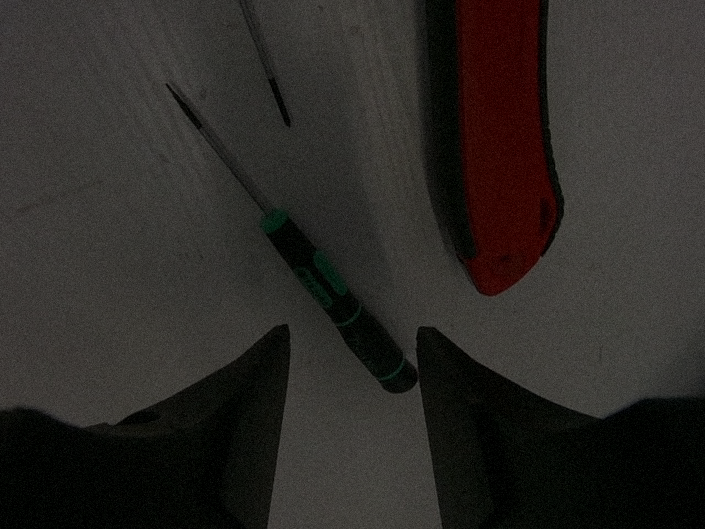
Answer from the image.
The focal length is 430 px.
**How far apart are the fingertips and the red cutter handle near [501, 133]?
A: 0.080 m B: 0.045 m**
A

